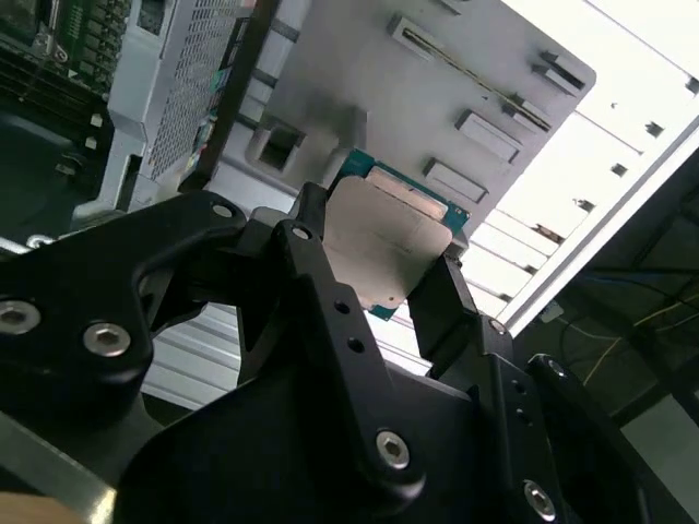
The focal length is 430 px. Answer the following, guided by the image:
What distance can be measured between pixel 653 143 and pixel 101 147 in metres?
0.47

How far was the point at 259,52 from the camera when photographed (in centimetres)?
32.4

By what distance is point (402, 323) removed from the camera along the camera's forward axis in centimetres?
47.4

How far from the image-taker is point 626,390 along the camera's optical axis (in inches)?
64.00

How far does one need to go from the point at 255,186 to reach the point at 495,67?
0.23 metres

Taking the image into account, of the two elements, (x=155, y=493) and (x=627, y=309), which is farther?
(x=627, y=309)

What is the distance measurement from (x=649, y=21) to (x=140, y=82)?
0.36 meters

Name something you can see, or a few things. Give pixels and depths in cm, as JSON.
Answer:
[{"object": "cpu", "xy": [388, 246], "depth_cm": 14.9}]

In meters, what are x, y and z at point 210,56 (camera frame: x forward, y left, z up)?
(0.260, 0.083, 0.123)

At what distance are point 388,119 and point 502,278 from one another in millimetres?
202

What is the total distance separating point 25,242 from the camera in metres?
0.24

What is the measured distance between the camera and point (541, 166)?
1.244 feet

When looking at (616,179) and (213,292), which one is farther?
(616,179)

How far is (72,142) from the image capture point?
14.23 inches

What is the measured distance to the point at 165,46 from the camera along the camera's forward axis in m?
0.19

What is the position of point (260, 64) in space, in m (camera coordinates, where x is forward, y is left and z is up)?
(0.343, 0.070, 0.154)

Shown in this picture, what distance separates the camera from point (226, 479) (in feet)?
0.19

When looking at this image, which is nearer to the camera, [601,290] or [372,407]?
[372,407]
